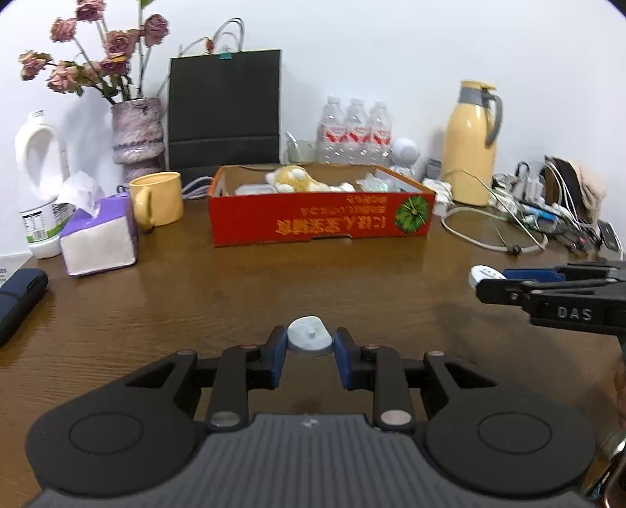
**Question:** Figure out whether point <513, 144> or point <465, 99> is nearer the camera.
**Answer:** Point <465, 99>

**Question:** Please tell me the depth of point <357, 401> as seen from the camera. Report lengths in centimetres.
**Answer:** 17.9 cm

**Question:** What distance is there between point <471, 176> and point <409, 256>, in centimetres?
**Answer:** 38.9 cm

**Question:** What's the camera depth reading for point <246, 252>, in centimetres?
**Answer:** 36.4 cm

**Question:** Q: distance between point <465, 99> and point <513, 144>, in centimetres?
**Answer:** 42.7 cm

